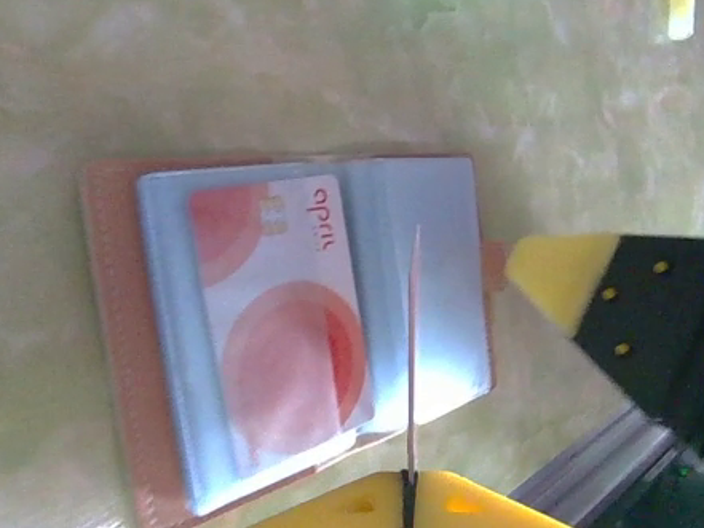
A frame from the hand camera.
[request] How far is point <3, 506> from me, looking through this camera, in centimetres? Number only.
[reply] 15.6
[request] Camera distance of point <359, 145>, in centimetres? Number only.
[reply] 23.1
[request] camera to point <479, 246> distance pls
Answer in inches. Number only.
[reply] 9.9
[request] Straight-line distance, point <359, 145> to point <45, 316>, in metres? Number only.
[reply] 0.119
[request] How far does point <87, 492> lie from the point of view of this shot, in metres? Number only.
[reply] 0.168
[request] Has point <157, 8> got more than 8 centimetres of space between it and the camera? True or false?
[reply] True
